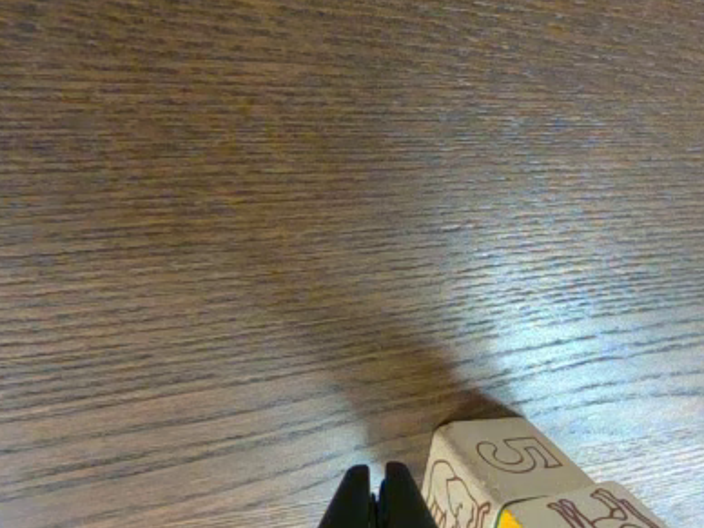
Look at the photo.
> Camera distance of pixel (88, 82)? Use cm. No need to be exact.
10 cm
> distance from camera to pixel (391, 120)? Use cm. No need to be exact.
12 cm
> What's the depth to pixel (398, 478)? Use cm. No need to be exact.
8 cm
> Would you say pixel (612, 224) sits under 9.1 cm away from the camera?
no
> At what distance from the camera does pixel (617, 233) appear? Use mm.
148 mm
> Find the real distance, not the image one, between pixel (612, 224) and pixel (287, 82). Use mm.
89 mm
